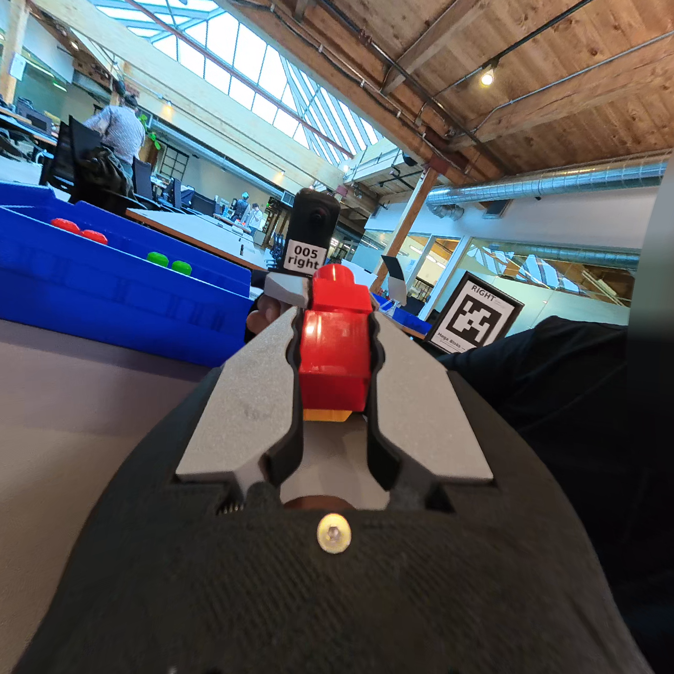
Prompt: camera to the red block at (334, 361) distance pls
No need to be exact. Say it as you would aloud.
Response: Thirteen centimetres

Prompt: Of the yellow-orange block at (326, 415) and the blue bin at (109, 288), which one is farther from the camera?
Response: The blue bin

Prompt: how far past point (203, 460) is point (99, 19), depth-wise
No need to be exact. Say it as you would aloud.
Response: Four hundred fifty-eight centimetres

